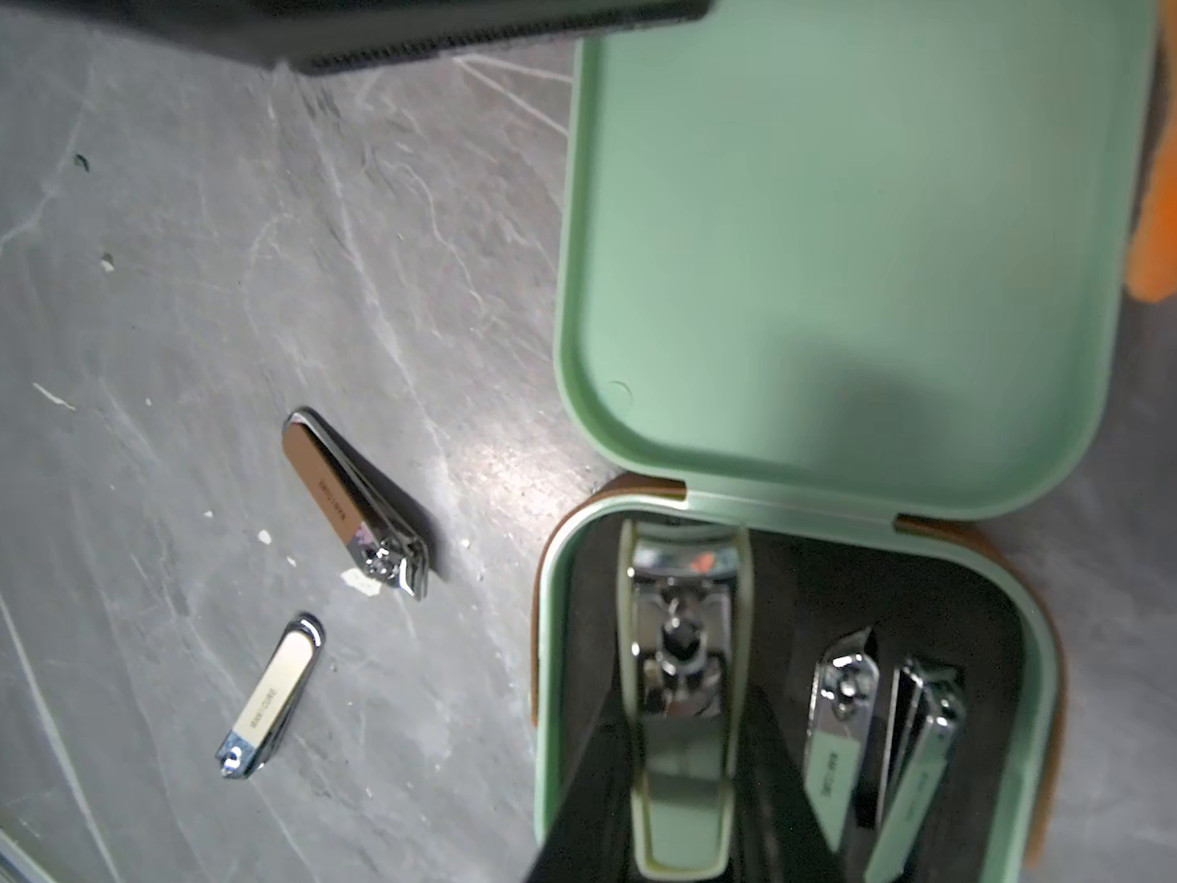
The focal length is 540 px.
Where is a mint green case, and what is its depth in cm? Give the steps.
Pixel: (853, 161)
Edge pixels: (555, 356), (1093, 432)
Span in pixels = sqrt((1093 - 555)^2 + (432 - 356)^2) = 543 px
Actual span: about 11.7 cm
Distance = focal length * actual span / span in pixels = 540 * 11.7 / 543 = 11.6 cm
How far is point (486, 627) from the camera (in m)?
0.153
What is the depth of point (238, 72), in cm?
14.7
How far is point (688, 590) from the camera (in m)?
0.082
